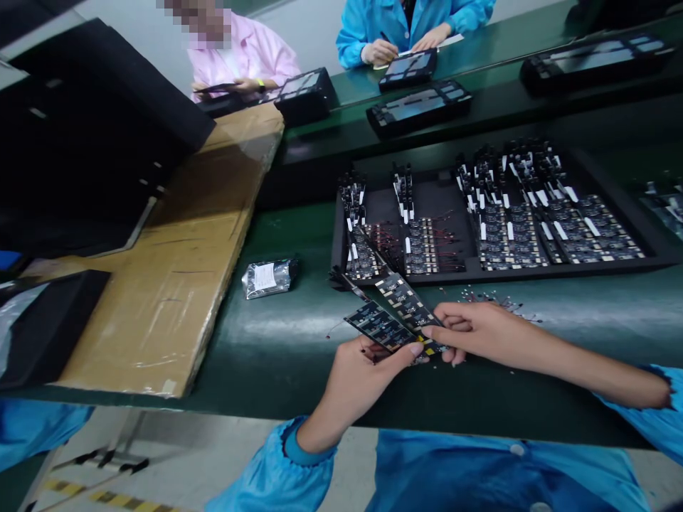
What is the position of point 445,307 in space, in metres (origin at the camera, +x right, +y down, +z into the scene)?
(0.124, 0.081, 0.251)

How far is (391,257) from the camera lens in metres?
0.35

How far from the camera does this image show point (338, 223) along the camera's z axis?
1.363ft

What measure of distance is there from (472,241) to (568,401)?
0.905ft

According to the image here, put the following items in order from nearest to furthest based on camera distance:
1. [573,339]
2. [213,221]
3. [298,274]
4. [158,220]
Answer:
[573,339] < [298,274] < [213,221] < [158,220]

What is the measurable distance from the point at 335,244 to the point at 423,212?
174mm

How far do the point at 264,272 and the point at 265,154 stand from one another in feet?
1.70

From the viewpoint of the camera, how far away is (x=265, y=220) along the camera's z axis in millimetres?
568

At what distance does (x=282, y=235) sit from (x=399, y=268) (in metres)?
0.30

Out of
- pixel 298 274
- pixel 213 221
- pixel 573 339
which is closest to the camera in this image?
pixel 573 339

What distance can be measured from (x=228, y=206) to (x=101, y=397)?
0.56 meters

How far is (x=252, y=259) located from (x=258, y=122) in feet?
2.40

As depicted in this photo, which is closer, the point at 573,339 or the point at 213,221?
the point at 573,339

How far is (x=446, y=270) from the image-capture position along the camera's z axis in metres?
0.32

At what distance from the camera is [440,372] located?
0.28 m

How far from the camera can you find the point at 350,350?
255 mm

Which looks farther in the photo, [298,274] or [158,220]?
[158,220]

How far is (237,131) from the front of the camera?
2.787ft

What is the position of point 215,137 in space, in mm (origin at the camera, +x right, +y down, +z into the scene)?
(-462, -585, 883)

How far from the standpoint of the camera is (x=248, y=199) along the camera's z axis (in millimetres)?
592

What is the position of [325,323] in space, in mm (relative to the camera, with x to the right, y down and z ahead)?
(-25, 148, 371)

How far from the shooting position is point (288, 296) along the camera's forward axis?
1.389 feet
